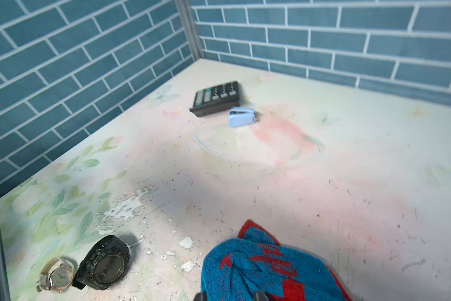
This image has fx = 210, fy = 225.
To set a cup down right next to the beige watch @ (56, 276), which side of the image should it go on, right or left?
Left.

Which way should the wrist camera pan, left or right, to bring the beige watch to the middle of the image?
Left.

